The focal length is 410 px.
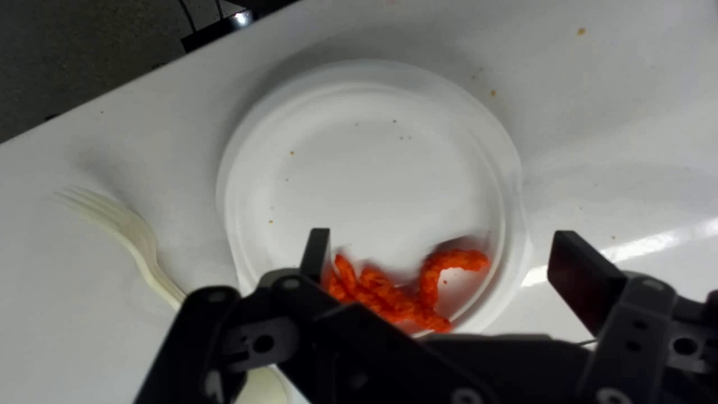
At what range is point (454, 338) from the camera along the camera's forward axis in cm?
9.9

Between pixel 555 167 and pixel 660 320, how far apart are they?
4.11 inches

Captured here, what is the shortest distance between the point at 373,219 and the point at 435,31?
9.0 cm

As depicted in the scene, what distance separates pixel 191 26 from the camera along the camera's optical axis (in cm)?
104.1

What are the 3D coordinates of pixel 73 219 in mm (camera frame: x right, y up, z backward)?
(-160, -9, -228)

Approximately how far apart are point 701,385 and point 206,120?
21.0 centimetres

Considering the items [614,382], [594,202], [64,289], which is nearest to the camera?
[614,382]

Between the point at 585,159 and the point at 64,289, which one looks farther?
the point at 64,289

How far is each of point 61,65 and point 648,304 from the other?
140.8 centimetres

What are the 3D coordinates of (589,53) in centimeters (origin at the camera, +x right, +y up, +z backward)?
(9.4, 6.2, -17.1)

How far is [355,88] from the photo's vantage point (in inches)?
7.27

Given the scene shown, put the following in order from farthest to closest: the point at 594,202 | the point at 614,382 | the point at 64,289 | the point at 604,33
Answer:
the point at 64,289
the point at 594,202
the point at 604,33
the point at 614,382

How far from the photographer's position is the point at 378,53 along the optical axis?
0.593ft

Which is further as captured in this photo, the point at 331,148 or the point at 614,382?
the point at 331,148

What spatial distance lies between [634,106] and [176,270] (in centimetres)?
23.8

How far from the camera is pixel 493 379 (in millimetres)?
83

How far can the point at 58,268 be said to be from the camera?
23.9 cm

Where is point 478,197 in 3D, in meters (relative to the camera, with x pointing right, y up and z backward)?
(0.055, 0.003, -0.194)

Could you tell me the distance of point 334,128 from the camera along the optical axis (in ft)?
0.628

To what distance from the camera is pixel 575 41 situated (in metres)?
0.170

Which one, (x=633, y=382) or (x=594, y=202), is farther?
(x=594, y=202)

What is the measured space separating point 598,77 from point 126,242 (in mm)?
229

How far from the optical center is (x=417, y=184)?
19.5 cm
